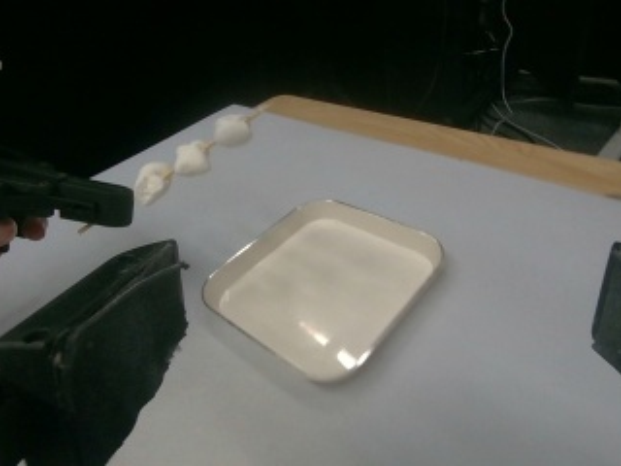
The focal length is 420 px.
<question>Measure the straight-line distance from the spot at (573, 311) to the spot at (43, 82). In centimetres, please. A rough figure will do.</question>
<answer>about 109 cm</answer>
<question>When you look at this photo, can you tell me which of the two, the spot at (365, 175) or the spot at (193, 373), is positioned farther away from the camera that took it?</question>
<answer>the spot at (365, 175)</answer>
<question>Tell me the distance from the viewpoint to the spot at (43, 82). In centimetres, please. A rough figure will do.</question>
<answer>about 96 cm</answer>
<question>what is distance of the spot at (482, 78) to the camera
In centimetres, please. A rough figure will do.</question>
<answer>about 169 cm</answer>
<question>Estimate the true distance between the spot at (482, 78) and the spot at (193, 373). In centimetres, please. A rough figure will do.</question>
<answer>about 177 cm</answer>
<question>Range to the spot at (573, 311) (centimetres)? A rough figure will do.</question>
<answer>about 27 cm</answer>
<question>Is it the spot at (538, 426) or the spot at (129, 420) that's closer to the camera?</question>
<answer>the spot at (129, 420)</answer>
